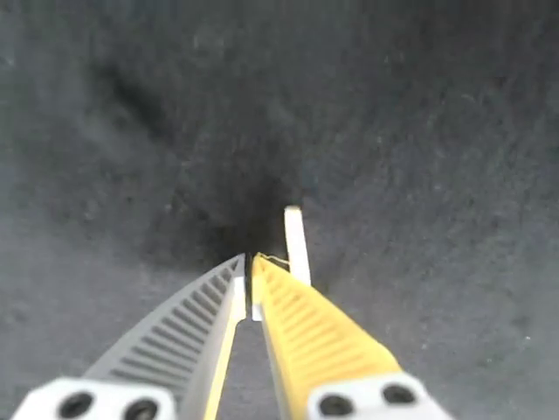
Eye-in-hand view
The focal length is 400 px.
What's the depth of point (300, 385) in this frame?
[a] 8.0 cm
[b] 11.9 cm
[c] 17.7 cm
[a]
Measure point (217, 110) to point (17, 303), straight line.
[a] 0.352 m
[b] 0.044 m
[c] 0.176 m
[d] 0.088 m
[d]
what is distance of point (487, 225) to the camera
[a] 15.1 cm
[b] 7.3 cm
[a]
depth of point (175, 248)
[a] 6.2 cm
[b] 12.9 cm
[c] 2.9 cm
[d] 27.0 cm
[b]
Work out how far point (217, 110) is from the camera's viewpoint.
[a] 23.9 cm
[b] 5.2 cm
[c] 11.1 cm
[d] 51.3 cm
[c]
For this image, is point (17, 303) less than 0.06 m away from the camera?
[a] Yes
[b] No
[b]
